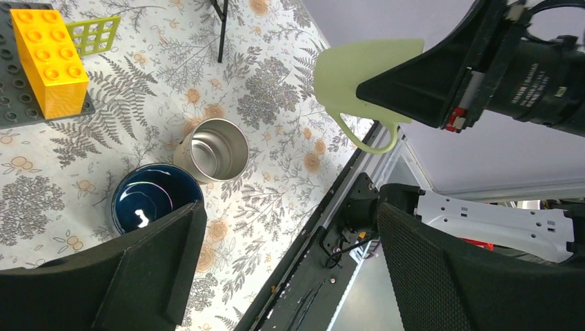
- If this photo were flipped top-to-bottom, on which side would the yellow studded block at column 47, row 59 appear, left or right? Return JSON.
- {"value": "left"}
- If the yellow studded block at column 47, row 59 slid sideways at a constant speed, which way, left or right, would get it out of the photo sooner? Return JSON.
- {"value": "left"}
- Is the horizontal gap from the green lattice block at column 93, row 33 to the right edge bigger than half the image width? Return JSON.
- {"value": "yes"}
